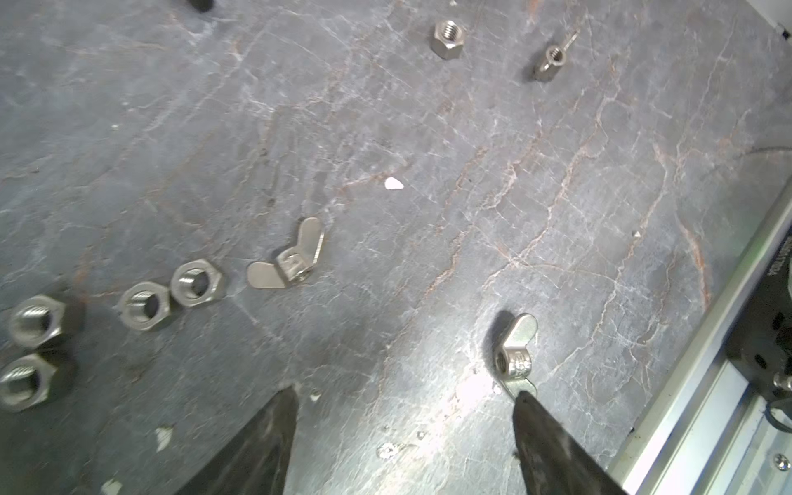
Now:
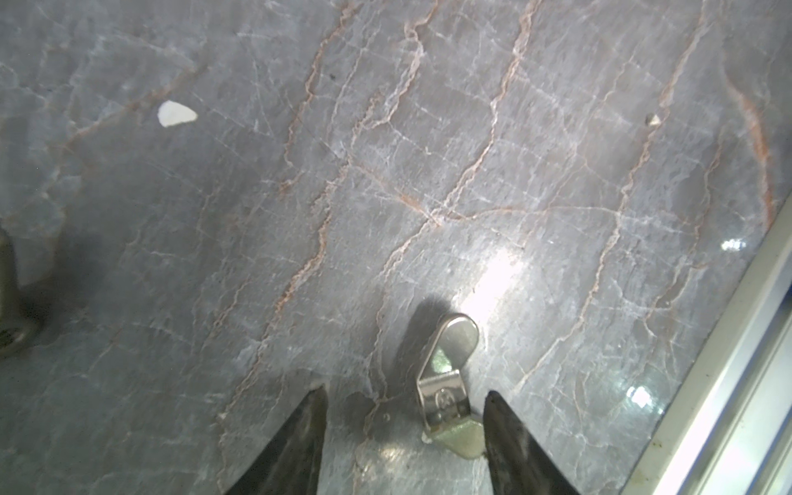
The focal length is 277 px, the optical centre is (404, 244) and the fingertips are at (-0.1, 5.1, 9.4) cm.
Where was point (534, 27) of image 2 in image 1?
[573, 174]
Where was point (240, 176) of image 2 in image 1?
[418, 220]
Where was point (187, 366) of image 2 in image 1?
[375, 314]
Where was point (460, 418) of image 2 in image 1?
[521, 377]
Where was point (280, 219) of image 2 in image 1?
[434, 245]
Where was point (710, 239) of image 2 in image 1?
[670, 308]
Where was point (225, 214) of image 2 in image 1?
[408, 237]
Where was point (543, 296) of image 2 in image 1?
[570, 320]
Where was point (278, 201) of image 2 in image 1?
[435, 236]
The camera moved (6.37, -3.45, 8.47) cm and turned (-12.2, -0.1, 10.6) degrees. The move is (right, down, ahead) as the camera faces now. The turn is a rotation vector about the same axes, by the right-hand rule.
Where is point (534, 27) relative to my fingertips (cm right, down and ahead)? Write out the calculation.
Match in image 1: (573, 174)
Lens distortion: small
Without the rotation = (573, 174) rotated by (12.2, 0.1, -10.6) degrees = (567, 73)
Disparity in y = 73 − 27 = 46 px
Pixels from centre = 73 − 244 = -171 px
Depth = (focal length × move down − pixels from centre × move ahead) / disparity = (277 × (-3.45) − (-171) × 8.47) / 46 = (-955.65 − (-1448.37)) / 46 = 492.72 / 46 = 10.7 cm
Right of the camera ≈ 5.0 cm
Down from the camera ≈ -7.9 cm
From the fingertips = (right, down, depth) − fingertips = (5.0, -7.9, 10.7) − (-0.1, 5.1, 9.4) = (5.1, -13.0, 1.3) cm
Between the fingers? no
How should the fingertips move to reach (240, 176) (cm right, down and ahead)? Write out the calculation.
Match in image 1: (418, 220)
Lens distortion: small
Without the rotation = (418, 220) rotated by (12.2, 0.1, -10.6) degrees = (409, 156)
Disparity in x = 409 − 240 = 169 px
Pixels from centre = 409 − 404 = 5 px
Depth = (focal length × move right − pixels from centre × move ahead) / disparity = (277 × 6.37 − 5 × 8.47) / 169 = (1764.49 − 42.35) / 169 = 1722.14 / 169 = 10.2 cm
Right of the camera ≈ -6.1 cm
Down from the camera ≈ -2.3 cm
From the fingertips = (right, down, depth) − fingertips = (-6.1, -2.3, 10.2) − (-0.1, 5.1, 9.4) = (-6.0, -7.4, 0.8) cm
Between the fingers? no
